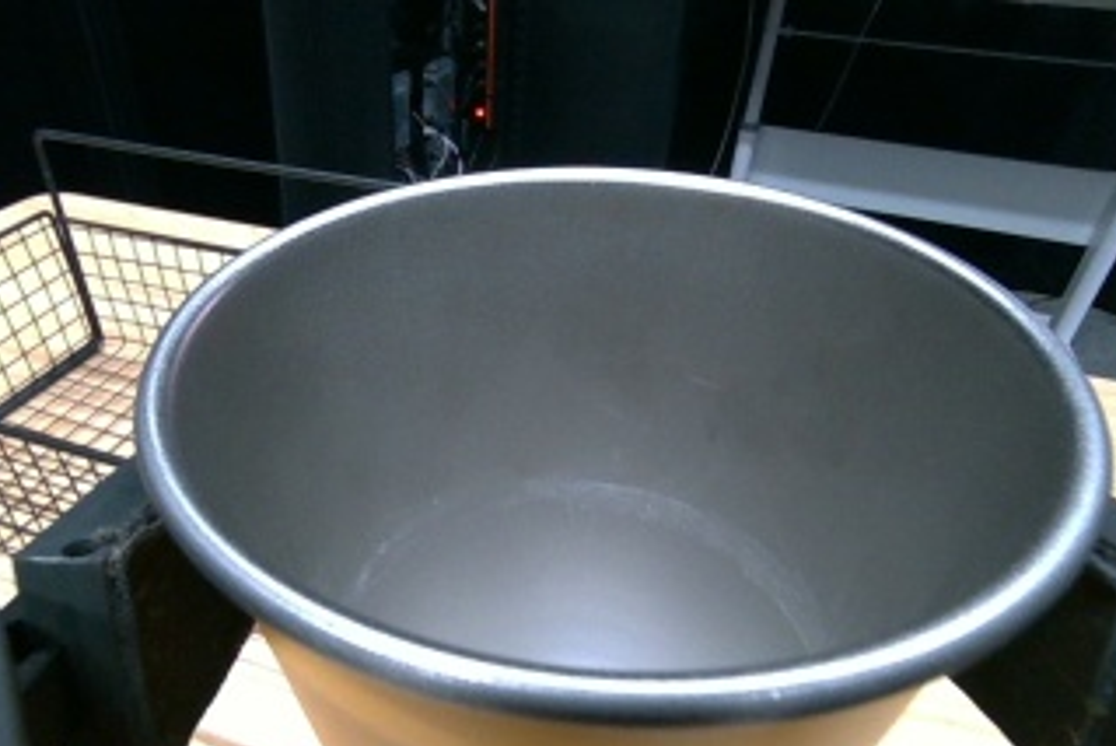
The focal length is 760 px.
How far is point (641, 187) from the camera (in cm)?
10.8
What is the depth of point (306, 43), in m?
1.409
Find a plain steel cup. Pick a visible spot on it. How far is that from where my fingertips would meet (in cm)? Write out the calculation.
Where the fingertips would meet: pixel (569, 464), depth ≈ 11.2 cm
Plain steel cup: pixel (627, 453), depth ≈ 13.2 cm
Forward = object depth − fingertip depth = 13.2 − 11.2 = 2.0 cm
Right of the fingertips ≈ 1.2 cm
Down from the fingertips ≈ -0.1 cm
Distance = √(forward² + right² + down²) = √(2.0² + 1.2² + (-0.1)²) = 2.3 cm
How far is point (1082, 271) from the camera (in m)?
1.501
